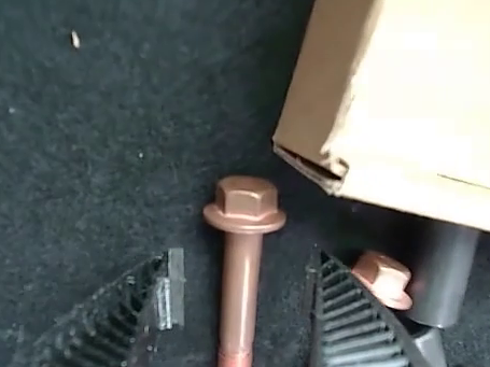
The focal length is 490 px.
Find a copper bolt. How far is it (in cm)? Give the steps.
Pixel: (385, 277)
Edges: (363, 254), (411, 303)
Apparent span = √((411 - 363)² + (303 - 254)²) = 69 px
Real span ≈ 1.7 cm
Distance = focal length · real span / apparent span = 490 · 1.7 / 69 = 12.1 cm
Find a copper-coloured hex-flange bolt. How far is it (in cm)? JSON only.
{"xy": [246, 212], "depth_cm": 11.6}
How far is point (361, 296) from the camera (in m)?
0.100
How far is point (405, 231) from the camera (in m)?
0.134
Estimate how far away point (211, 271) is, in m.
0.128
